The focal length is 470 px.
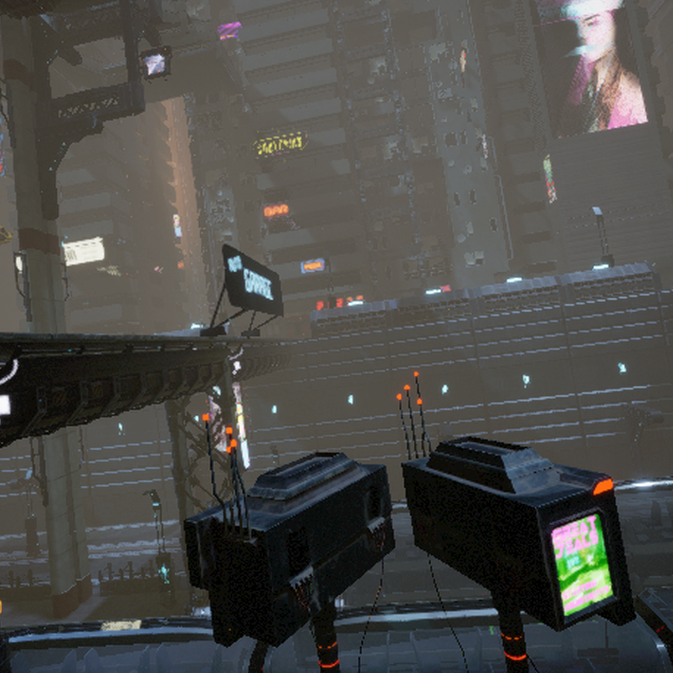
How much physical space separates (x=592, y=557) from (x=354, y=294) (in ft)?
138

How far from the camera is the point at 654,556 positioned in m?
17.8

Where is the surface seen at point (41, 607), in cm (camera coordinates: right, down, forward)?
(-1511, 1379, 2426)

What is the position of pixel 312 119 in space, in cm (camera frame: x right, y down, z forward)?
(-237, -2102, 4435)

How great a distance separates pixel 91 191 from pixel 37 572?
3806cm

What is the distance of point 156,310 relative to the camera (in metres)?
55.7

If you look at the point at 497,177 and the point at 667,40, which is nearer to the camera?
the point at 497,177

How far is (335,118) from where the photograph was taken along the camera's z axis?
4418cm

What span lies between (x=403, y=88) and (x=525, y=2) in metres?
13.2

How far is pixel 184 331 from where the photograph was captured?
36337 mm

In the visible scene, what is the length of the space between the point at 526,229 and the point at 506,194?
13.3 feet

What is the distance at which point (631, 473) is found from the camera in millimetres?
32081

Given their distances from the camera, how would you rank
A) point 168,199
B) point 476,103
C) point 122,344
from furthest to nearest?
point 168,199
point 476,103
point 122,344

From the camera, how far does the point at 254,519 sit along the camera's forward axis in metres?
5.60

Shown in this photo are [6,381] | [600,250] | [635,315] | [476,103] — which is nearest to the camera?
[6,381]

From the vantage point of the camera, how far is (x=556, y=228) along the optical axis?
44695mm

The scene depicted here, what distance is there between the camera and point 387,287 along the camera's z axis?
46220 mm

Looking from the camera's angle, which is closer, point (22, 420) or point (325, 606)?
point (325, 606)

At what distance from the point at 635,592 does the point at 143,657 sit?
15.9 m

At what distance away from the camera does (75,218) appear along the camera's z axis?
1977 inches

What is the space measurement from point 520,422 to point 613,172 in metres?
26.0

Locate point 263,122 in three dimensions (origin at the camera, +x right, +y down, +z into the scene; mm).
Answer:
(-7111, -20919, 44612)
